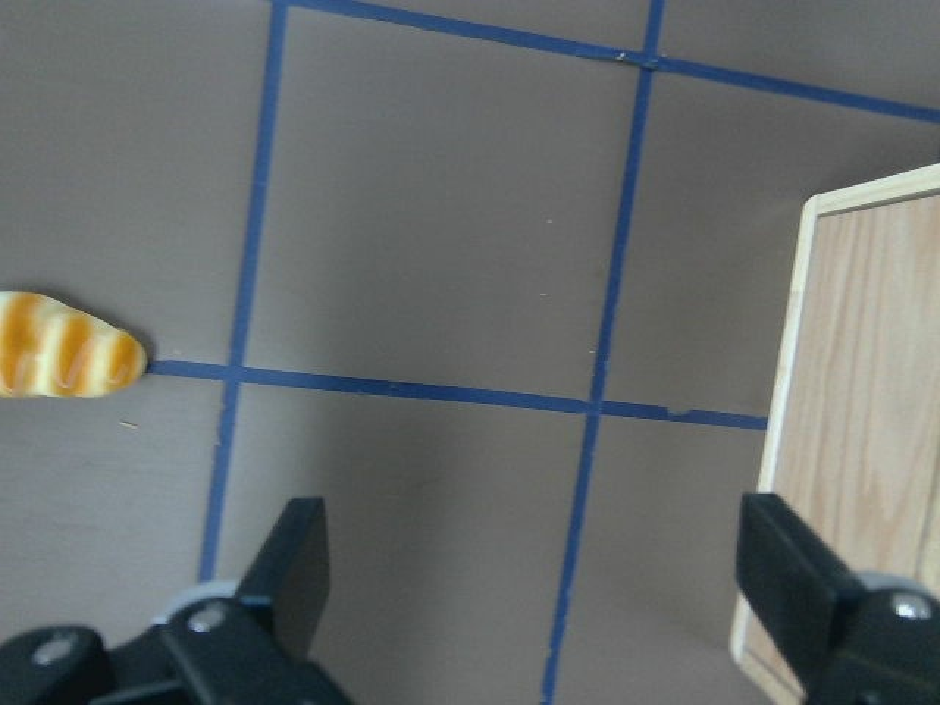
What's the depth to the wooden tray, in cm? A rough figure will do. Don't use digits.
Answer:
Forty-one centimetres.
